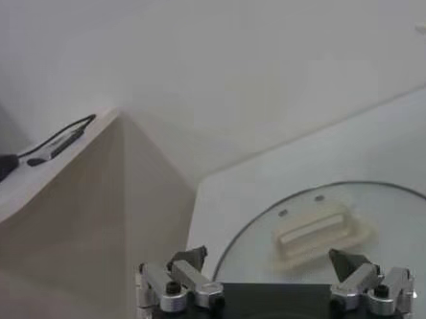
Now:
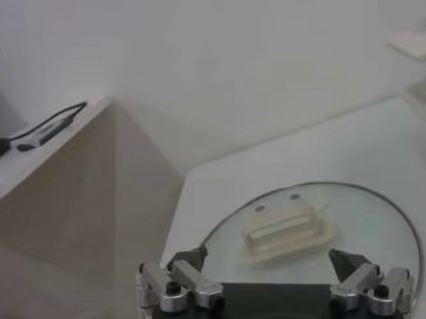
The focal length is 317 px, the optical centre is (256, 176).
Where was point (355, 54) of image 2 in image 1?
[366, 51]
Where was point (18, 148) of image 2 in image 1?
[28, 162]
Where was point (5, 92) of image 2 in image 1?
[10, 110]
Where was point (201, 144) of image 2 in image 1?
[211, 152]
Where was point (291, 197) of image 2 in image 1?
[315, 199]
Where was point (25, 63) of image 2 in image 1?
[30, 79]
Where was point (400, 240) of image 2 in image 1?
out of view
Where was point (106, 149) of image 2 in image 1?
[114, 164]
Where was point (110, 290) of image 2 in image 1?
[122, 311]
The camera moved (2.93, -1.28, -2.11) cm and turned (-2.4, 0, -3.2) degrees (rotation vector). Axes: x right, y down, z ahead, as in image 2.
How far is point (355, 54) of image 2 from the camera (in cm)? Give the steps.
In image 1: (366, 51)
Lens distortion: small
Corrected for the turn = (366, 51) rotated by (2.4, 0, 3.2) degrees = (375, 42)
Disparity in x = 375 − 355 = 20 px
Pixels from centre = 375 − 256 = 119 px
Depth = (focal length × move right − pixels from centre × move ahead) / disparity = (317 × 2.93 − 119 × (-2.11)) / 20 = (928.81 − (-251.09)) / 20 = 1179.9 / 20 = 59.0 cm
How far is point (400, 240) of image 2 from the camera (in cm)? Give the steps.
In image 1: out of view, so can't triangulate
Depth ≈ 34.9 cm
